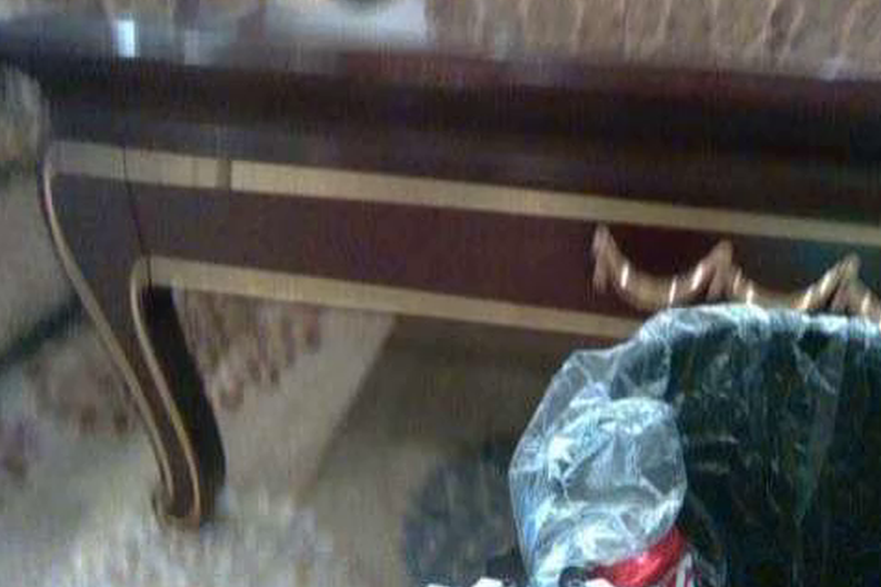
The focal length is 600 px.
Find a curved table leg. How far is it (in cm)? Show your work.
Position in the image: (85, 209)
Endpoints: (104, 343), (177, 315)
Size in the image = sqrt((177 - 104)^2 + (343 - 315)^2) = 78 px
True size ≈ 9.7 cm
Depth = focal length * true size / size in the image = 600 * 9.7 / 78 = 74.6 cm
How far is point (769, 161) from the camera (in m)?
0.510
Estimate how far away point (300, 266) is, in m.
0.662
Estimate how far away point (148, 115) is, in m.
0.606
